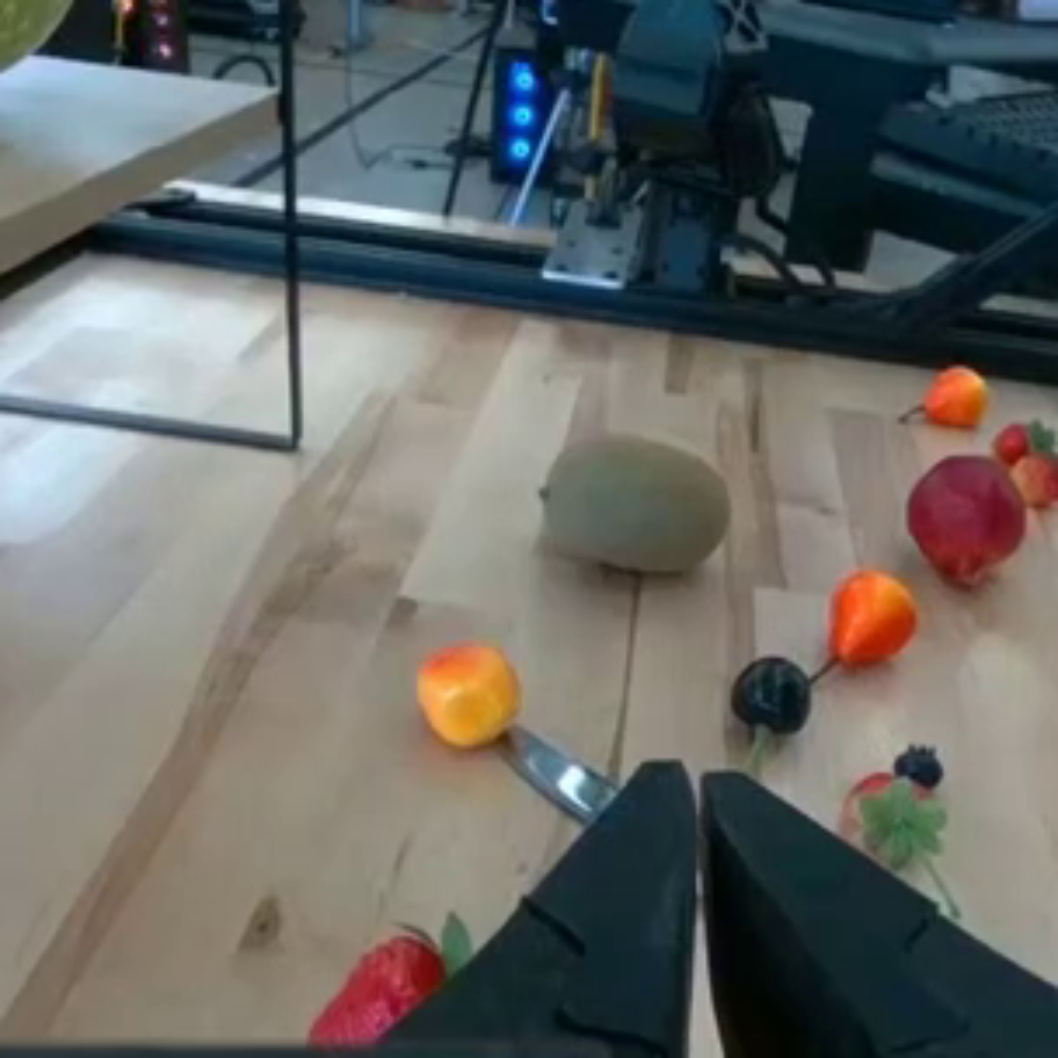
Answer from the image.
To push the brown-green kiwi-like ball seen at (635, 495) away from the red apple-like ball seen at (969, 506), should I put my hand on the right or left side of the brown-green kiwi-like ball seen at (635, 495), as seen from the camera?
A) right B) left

A)

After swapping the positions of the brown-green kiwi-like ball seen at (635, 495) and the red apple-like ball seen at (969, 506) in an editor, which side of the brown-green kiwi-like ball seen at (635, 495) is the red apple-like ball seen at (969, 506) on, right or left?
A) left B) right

A)

